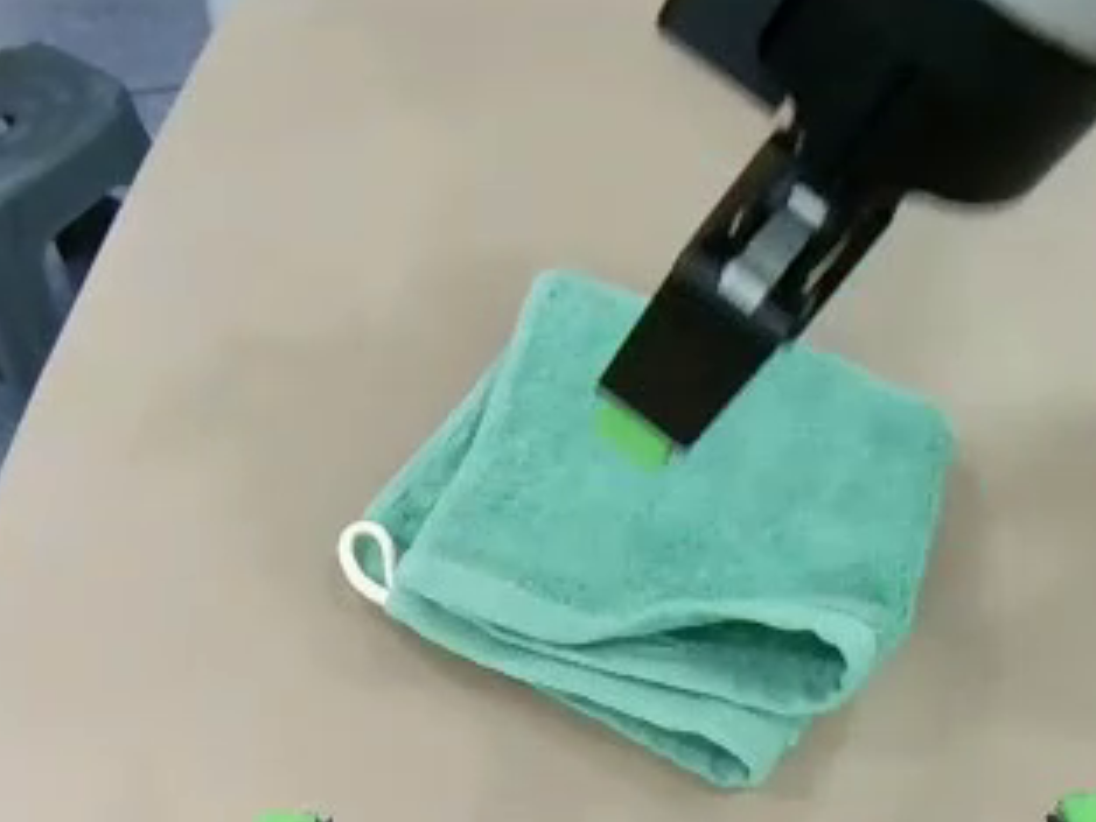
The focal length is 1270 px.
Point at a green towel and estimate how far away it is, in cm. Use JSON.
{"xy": [705, 603], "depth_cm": 43.4}
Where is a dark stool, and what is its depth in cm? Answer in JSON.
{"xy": [5, 176], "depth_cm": 123.2}
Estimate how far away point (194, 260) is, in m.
0.541
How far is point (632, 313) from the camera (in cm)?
53.1
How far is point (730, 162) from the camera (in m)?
0.609
